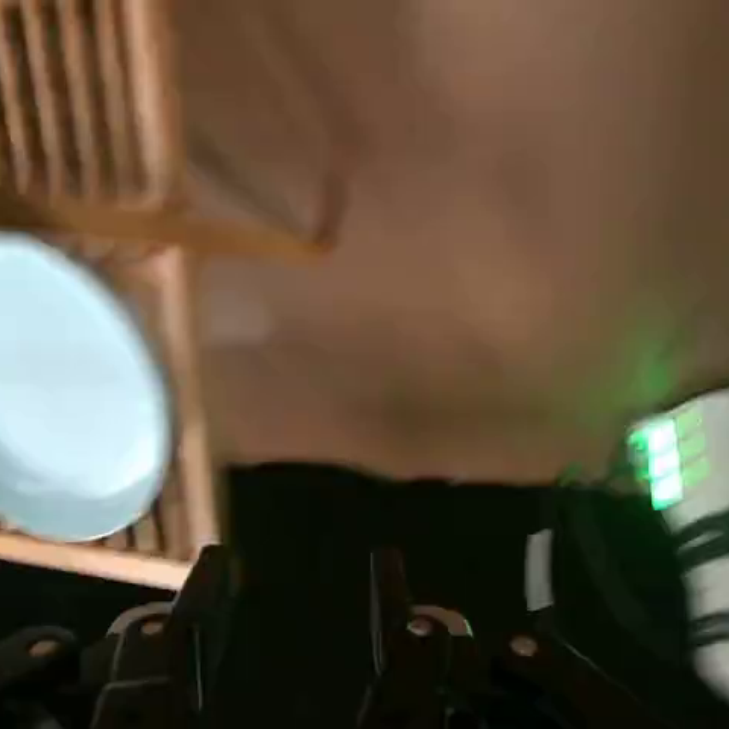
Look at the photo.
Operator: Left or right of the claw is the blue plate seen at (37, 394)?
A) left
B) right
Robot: A) left
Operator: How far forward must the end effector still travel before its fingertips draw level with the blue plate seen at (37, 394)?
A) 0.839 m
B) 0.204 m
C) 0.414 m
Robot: B) 0.204 m
